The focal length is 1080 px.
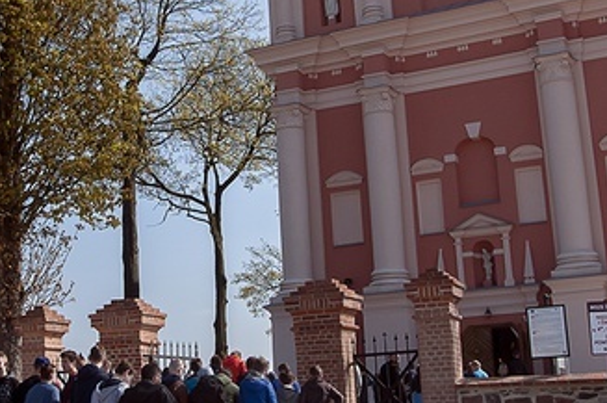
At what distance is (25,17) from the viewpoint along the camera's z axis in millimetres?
17155

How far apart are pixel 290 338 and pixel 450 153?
6.17m

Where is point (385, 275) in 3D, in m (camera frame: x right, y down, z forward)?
(1.97, 1.80, 26.85)

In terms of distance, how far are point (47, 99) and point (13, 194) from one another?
1673 mm

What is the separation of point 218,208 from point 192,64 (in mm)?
4949

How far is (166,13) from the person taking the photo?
3140 centimetres

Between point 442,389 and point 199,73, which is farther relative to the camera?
point 199,73

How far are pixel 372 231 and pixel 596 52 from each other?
6.96 m

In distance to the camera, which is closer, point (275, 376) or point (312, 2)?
point (275, 376)

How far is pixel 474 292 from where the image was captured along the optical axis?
1036 inches

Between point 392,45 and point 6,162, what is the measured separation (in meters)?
13.3

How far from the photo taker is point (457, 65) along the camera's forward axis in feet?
91.1

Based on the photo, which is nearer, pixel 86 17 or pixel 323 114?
pixel 86 17

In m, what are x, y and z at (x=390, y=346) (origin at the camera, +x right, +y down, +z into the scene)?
(2.06, 3.46, 26.50)

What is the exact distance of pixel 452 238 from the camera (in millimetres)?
27156

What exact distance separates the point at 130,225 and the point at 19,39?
10705mm

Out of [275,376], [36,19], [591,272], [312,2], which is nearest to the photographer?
[275,376]

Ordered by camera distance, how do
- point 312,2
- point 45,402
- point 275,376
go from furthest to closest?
1. point 312,2
2. point 275,376
3. point 45,402

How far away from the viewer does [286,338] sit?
27.2 meters

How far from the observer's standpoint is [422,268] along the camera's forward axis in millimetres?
27322

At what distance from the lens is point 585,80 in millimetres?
26688

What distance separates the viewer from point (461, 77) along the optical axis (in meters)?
27.8

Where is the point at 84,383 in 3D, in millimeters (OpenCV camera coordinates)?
(-2297, 1906, 11245)
